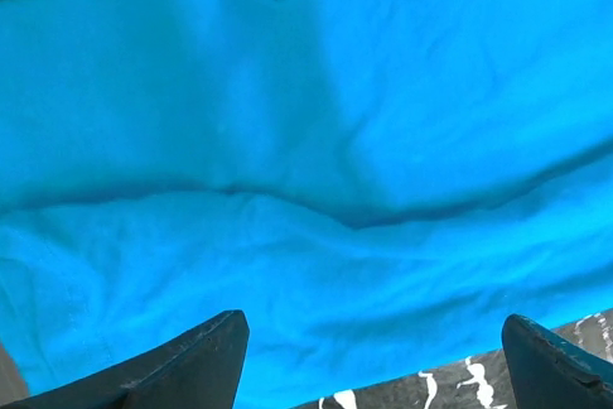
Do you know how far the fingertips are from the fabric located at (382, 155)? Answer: 8.4 centimeters.
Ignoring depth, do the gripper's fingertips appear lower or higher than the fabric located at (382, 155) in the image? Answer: Lower.
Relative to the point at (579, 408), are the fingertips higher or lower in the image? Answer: Higher.
